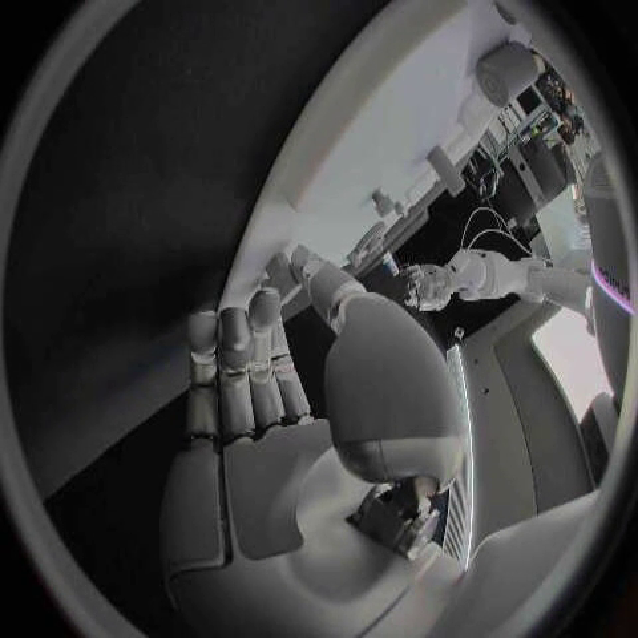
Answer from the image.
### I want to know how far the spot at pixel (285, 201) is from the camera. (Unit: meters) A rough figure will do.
0.08 meters

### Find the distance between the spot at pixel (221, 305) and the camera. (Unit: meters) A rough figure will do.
0.13 meters

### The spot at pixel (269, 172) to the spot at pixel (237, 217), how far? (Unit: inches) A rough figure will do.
1 inch

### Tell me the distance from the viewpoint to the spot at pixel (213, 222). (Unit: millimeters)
70 millimeters

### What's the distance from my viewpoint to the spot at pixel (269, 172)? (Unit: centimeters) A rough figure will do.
7 centimeters

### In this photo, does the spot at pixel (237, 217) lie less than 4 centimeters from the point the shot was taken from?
nope

